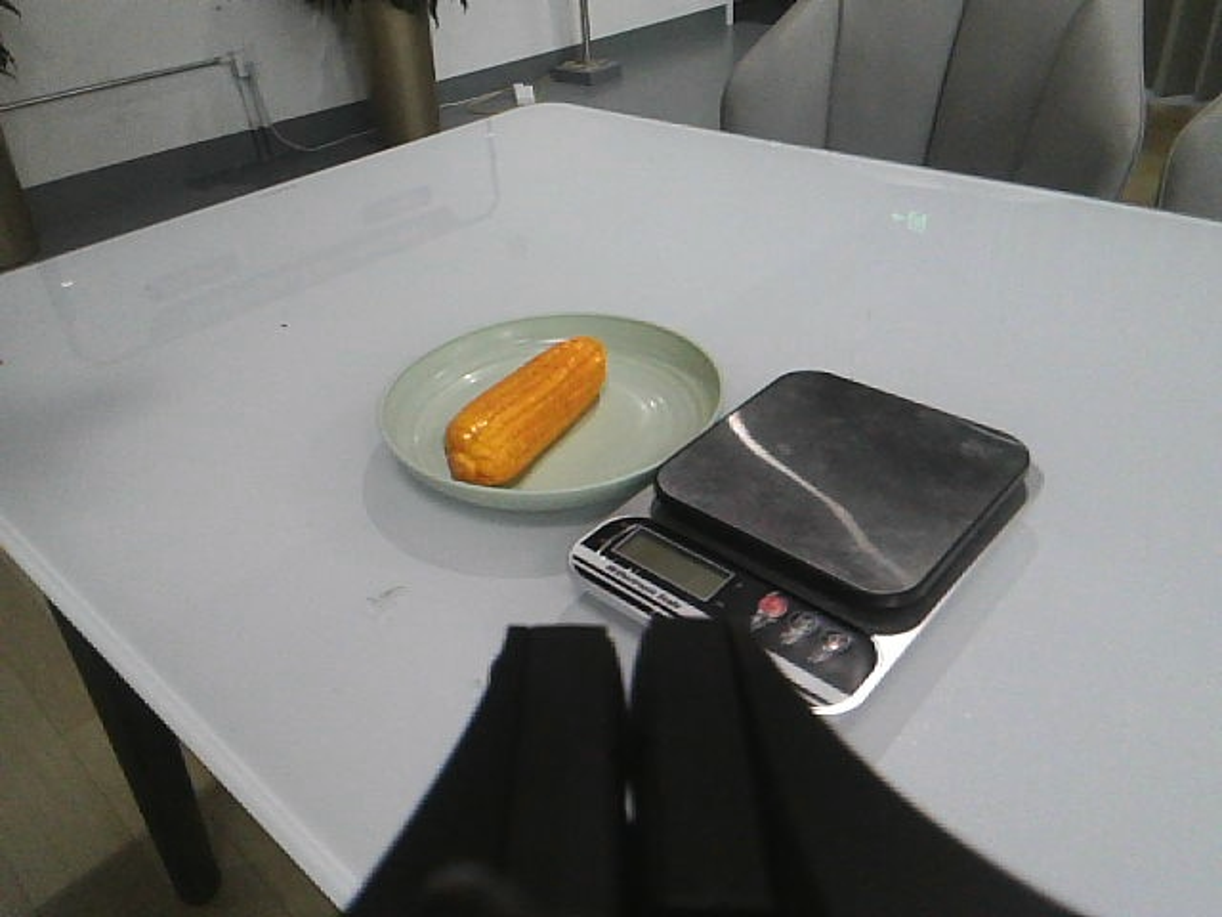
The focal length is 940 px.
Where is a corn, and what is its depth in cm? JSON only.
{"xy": [510, 425], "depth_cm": 49.4}
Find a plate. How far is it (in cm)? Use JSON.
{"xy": [659, 396], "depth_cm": 57.2}
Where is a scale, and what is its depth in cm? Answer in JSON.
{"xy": [821, 516], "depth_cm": 42.0}
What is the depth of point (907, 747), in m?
0.36
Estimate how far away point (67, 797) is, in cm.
132.3
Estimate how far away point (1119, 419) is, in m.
0.54
